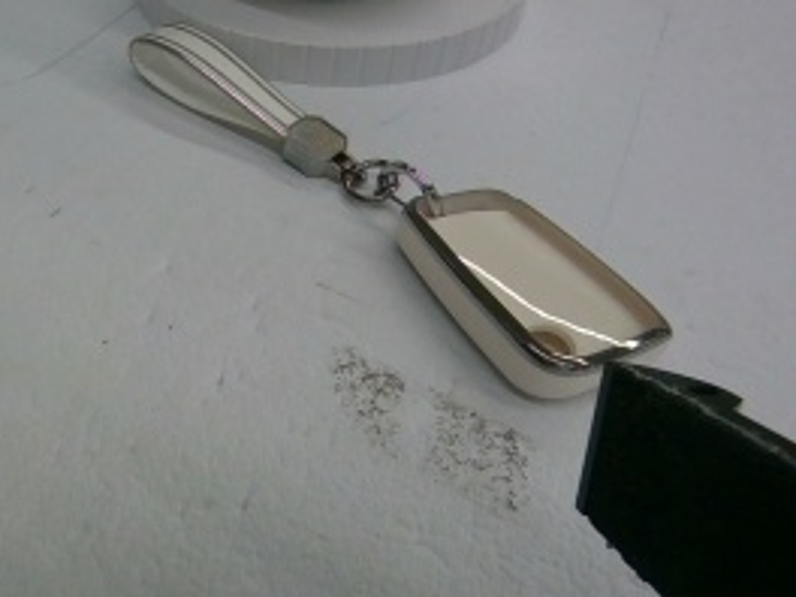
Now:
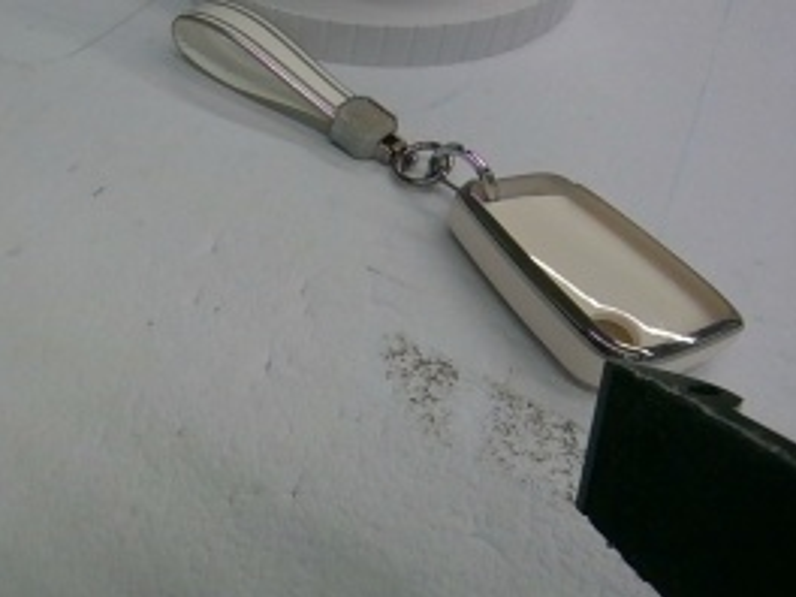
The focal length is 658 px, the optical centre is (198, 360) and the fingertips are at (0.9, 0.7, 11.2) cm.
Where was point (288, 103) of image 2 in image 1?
[242, 124]
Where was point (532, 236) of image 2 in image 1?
[474, 250]
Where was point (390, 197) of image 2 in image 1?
[340, 214]
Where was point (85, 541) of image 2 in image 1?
[38, 559]
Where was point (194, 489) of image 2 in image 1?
[146, 505]
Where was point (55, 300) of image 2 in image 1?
[12, 320]
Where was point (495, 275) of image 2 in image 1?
[440, 289]
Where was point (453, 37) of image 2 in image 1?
[402, 57]
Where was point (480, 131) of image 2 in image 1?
[428, 148]
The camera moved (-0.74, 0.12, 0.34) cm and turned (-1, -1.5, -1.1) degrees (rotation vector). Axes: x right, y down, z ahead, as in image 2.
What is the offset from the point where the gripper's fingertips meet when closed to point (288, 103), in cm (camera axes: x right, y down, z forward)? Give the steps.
Same point in image 1: (242, 124)
Lens distortion: small
Corrected for the turn = (242, 124) rotated by (1, 1.5, 1.1) degrees = (264, 111)
Parallax in x = 264 - 288 = -24 px
Pixels from centre = 264 - 198 = 66 px
Depth = (focal length * move right - pixels from centre * move ahead) / parallax = (658 * (-0.74) - 66 * 0.34) / (-24) = (-486.92 - 22.44) / (-24) = -509.36 / (-24) = 21.2 cm
Right of the camera = (x - centre x) * depth / focal length = (288 - 198) * 21.2 / 658 = 2.9 cm
Down from the camera = (y - centre y) * depth / focal length = (103 - 360) * 21.2 / 658 = -8.3 cm
Offset = (right, down, depth) - fingertips = (2.9, -8.3, 21.2) - (0.9, 0.7, 11.2) = (2.0, -9.0, 10.0) cm
Would closing now pinch that exact spot? no
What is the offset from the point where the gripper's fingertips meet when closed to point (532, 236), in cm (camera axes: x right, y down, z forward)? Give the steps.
Same point in image 1: (474, 250)
Lens distortion: small
Corrected for the turn = (474, 250) rotated by (1, 1.5, 1.1) degrees = (498, 242)
Parallax in x = 498 - 532 = -34 px
Pixels from centre = 498 - 198 = 300 px
Depth = (focal length * move right - pixels from centre * move ahead) / parallax = (658 * (-0.74) - 300 * 0.34) / (-34) = (-486.92 - 102) / (-34) = -588.92 / (-34) = 17.3 cm
Right of the camera = (x - centre x) * depth / focal length = (532 - 198) * 17.3 / 658 = 8.8 cm
Down from the camera = (y - centre y) * depth / focal length = (236 - 360) * 17.3 / 658 = -3.3 cm
Offset = (right, down, depth) - fingertips = (8.8, -3.3, 17.3) - (0.9, 0.7, 11.2) = (7.9, -4.0, 6.1) cm
Would closing now pinch that exact spot? no
